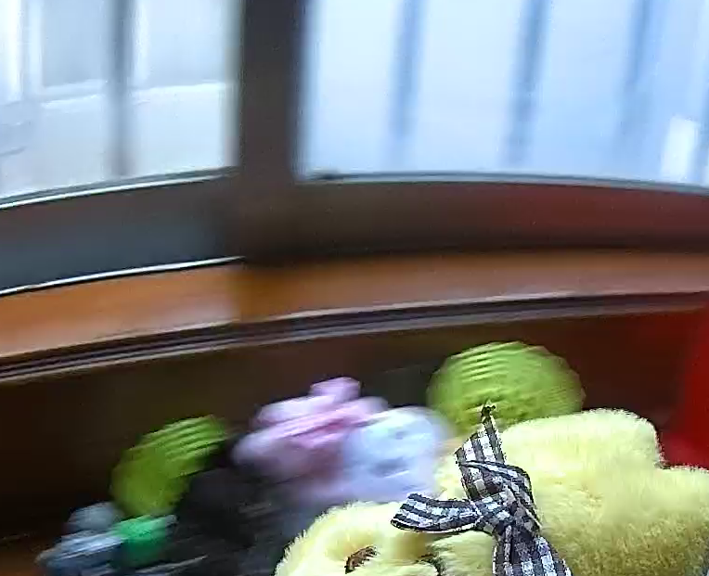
> The spot at (399, 556) and the spot at (208, 84): how much farther off is the second one?
around 16.9in
> Find the checked ribbon bow. Give the pixel, then the depth in inches.
(495, 530), 4.3in
> what depth is the spot at (376, 37) at
around 22.3in
